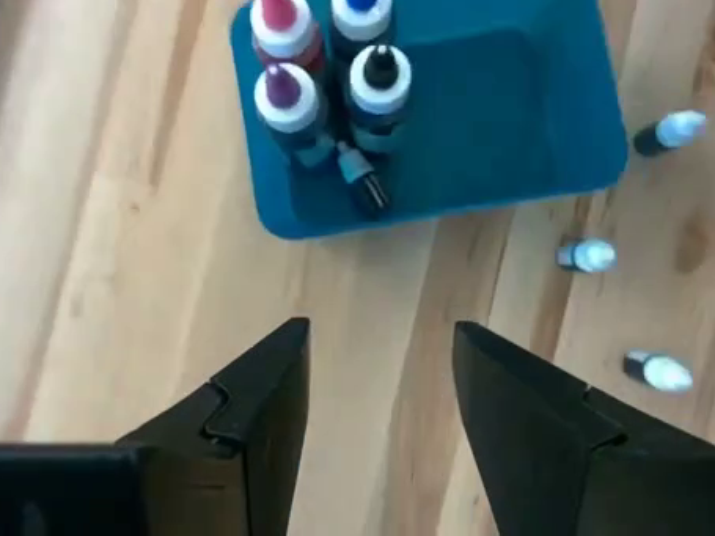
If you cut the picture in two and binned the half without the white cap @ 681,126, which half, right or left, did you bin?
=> left
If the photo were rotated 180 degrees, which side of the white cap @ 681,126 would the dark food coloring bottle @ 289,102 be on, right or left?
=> right
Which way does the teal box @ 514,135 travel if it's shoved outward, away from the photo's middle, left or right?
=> right
